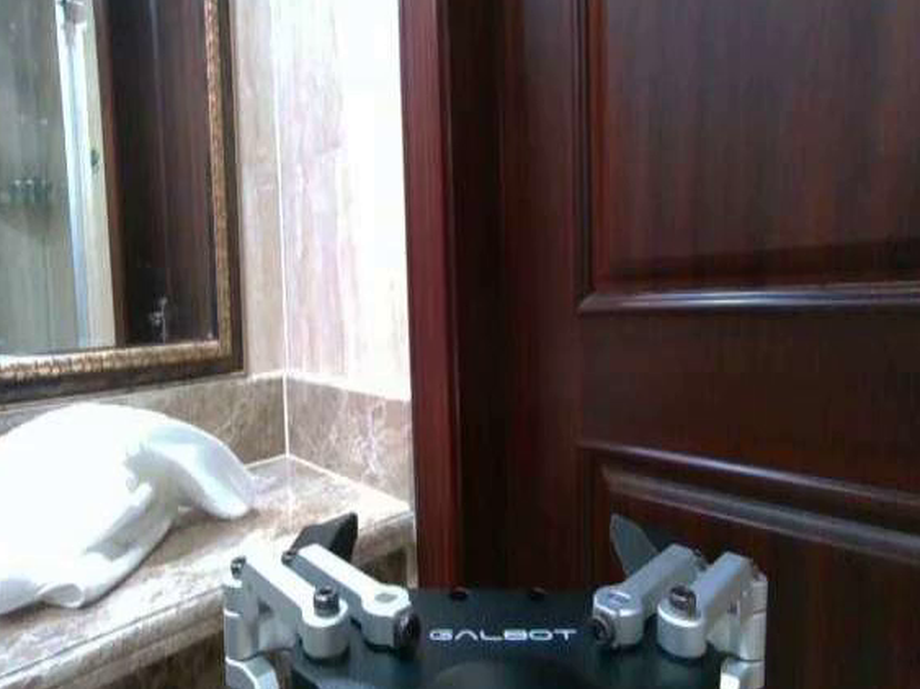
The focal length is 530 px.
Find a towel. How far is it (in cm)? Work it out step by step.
Pixel: (77, 503)
Edges: (31, 420), (123, 580)
Apparent size = sqrt((123 - 31)**2 + (580 - 420)**2) = 185 px
Real size ~ 21.3 cm
Depth = focal length * real size / apparent size = 530 * 21.3 / 185 = 61.0 cm
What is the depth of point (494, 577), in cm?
73.7
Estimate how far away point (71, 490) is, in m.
0.579
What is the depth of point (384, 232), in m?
0.786
